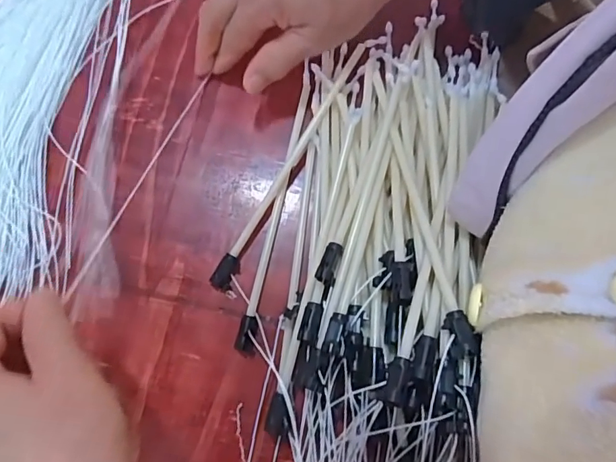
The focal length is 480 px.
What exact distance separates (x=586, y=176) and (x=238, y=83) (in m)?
0.255

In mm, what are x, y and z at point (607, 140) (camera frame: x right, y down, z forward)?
(122, -37, 199)

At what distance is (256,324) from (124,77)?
21.7 cm

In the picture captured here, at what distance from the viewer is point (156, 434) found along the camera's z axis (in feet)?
1.059

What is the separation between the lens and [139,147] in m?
0.360

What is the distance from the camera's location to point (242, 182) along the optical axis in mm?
356

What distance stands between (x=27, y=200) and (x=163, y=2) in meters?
0.187

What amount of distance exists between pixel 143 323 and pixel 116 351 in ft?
0.086

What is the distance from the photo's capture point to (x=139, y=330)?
13.04 inches

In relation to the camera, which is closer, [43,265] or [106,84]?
[43,265]

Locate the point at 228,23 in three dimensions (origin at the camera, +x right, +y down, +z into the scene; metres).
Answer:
(-0.054, -0.140, 0.323)

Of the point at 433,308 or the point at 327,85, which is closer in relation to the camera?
the point at 433,308

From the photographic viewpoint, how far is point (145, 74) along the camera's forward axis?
0.372m

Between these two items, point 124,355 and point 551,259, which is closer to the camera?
point 551,259

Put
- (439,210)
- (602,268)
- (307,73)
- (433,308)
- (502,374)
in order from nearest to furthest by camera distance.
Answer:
(602,268), (502,374), (433,308), (439,210), (307,73)

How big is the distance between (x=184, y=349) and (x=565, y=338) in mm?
230

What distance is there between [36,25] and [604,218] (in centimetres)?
40.1

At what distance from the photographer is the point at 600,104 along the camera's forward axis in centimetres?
19.5

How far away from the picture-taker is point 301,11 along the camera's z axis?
11.77 inches

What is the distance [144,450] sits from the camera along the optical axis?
314 millimetres

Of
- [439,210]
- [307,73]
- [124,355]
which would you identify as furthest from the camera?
[307,73]

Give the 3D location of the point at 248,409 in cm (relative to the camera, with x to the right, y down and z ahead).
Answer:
(-3.9, 11.7, 31.4)

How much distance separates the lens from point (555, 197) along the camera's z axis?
8.51 inches
